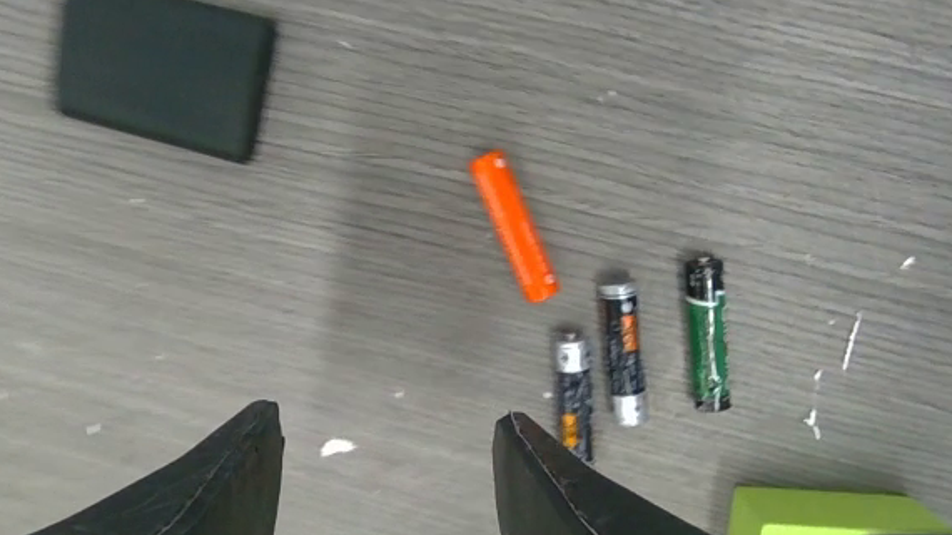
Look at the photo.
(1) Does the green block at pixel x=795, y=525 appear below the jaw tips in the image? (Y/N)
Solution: Y
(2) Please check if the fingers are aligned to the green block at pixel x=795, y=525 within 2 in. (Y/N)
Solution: N
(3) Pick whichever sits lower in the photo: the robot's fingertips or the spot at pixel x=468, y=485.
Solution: the spot at pixel x=468, y=485
